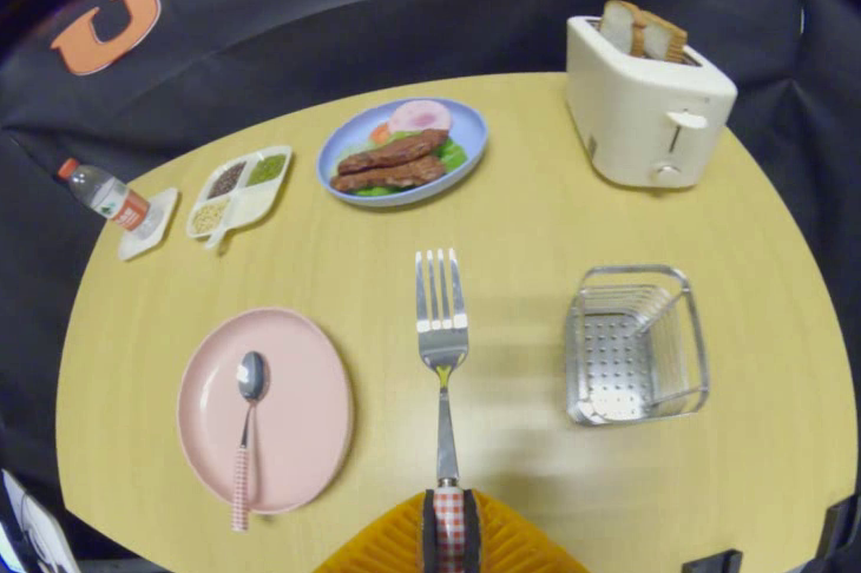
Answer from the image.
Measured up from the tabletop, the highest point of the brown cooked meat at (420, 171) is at 0.039 m.
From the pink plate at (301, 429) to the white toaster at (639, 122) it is 0.435 m.
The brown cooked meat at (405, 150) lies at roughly 0.363 m from the camera.
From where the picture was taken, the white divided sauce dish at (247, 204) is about 0.406 m away.
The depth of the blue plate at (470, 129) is 0.399 m.
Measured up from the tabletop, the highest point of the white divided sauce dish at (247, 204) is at 0.028 m.
